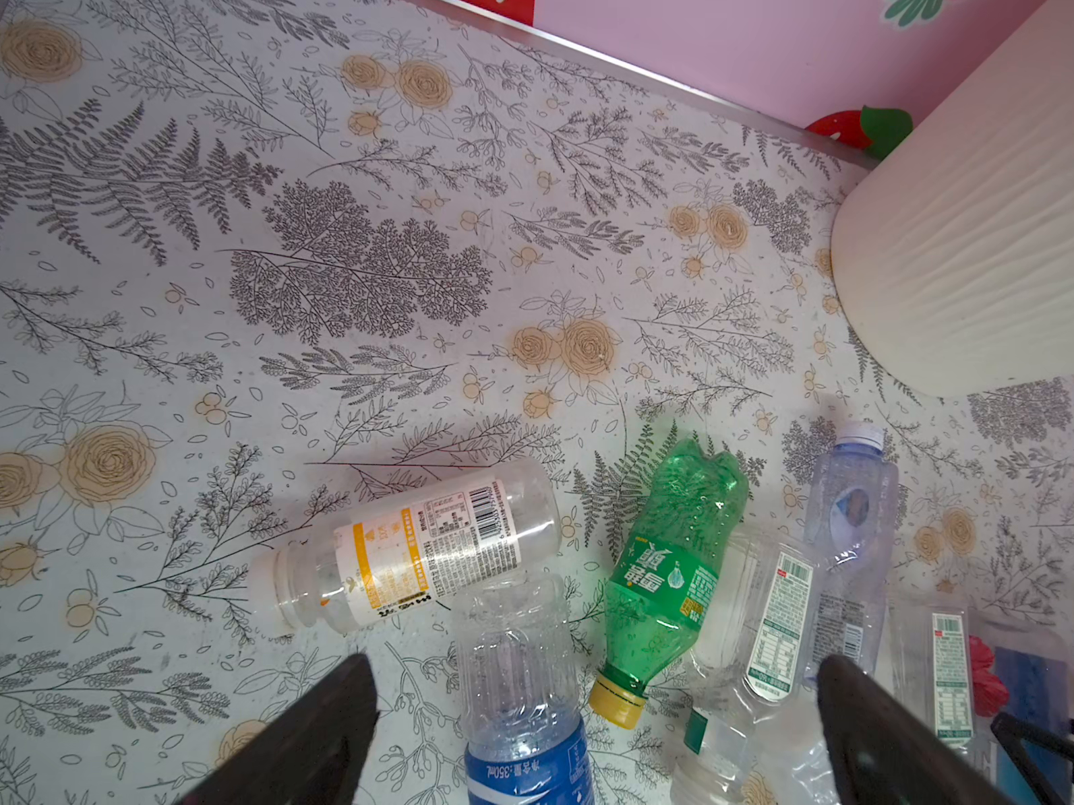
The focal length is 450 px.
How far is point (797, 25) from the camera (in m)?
0.384
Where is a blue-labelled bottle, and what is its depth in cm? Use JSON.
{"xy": [525, 696], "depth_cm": 22.3}
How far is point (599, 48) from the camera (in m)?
0.407
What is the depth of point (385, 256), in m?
0.306
